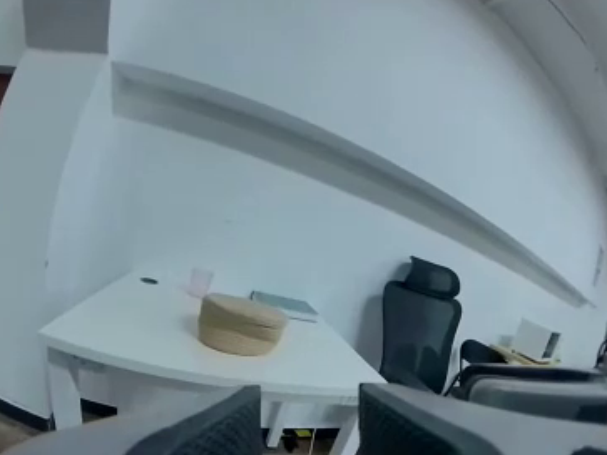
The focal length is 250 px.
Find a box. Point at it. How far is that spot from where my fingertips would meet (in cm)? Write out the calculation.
Where the fingertips would meet: pixel (325, 372), depth ≈ 11.0 cm
Box: pixel (241, 323), depth ≈ 54.6 cm
Ahead = object depth − fingertip depth = 54.6 − 11.0 = 43.6 cm
Right of the fingertips ≈ -15.7 cm
Down from the fingertips ≈ 9.7 cm
Distance = √(ahead² + right² + down²) = √(43.6² + (-15.7)² + 9.7²) = 47.3 cm
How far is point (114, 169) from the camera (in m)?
0.809
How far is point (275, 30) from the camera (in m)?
0.771
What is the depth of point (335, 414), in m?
1.253
